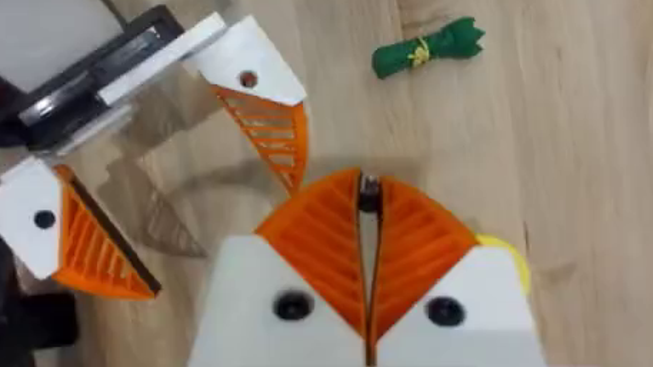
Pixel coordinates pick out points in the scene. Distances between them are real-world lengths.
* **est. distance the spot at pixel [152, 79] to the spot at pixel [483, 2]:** 32.8 centimetres
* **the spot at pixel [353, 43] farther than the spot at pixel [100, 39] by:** 20.9 centimetres
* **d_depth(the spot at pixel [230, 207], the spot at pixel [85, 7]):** 22.3 centimetres
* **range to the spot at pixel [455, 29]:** 45.2 centimetres
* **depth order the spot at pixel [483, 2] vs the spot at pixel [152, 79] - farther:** the spot at pixel [483, 2]
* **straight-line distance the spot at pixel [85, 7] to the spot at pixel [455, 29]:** 31.1 centimetres
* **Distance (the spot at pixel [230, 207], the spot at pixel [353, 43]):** 18.3 centimetres
